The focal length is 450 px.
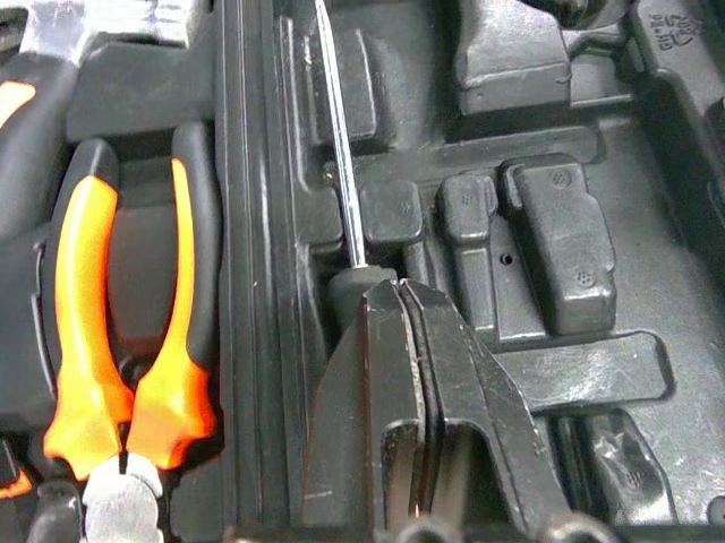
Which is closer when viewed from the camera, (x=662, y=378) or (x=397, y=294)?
(x=397, y=294)

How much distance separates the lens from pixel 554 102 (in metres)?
0.14

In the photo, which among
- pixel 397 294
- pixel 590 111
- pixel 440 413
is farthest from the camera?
pixel 590 111

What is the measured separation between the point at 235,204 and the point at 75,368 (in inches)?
2.35

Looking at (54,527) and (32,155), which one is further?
(32,155)

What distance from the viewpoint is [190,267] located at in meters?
0.12

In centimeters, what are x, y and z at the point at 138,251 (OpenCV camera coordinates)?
(-6.6, -0.6, 13.1)

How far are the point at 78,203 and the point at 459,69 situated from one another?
0.12m

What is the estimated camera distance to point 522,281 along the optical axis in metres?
0.13

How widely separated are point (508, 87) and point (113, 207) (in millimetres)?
130

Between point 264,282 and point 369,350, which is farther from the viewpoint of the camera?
point 264,282

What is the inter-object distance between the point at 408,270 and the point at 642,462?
76mm

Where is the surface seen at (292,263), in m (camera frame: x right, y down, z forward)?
(-0.019, -0.003, 0.125)

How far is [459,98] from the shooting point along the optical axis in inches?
5.51

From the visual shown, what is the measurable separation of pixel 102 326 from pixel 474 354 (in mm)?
105

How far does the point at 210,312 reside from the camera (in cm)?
11.8

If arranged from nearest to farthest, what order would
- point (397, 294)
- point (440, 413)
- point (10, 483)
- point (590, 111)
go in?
point (440, 413), point (397, 294), point (10, 483), point (590, 111)

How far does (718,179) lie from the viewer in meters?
0.12

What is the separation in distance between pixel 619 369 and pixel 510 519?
0.09m

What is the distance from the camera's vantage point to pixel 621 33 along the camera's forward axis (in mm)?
142

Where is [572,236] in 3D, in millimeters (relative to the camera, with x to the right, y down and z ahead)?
(57, -10, 121)

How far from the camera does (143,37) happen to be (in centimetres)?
15.5

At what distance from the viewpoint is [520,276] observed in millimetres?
128
